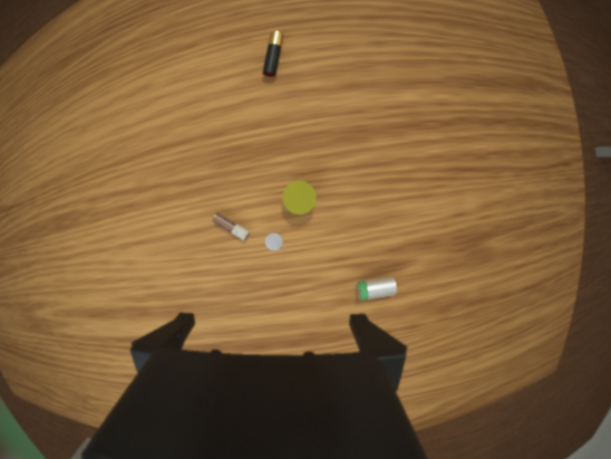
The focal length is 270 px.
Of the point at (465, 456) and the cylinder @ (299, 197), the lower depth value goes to the cylinder @ (299, 197).
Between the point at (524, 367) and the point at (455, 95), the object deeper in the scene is the point at (524, 367).
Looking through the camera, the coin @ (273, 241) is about 36.0 cm away.
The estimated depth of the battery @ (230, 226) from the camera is 34.4 cm.
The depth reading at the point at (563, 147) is 33.9 cm.
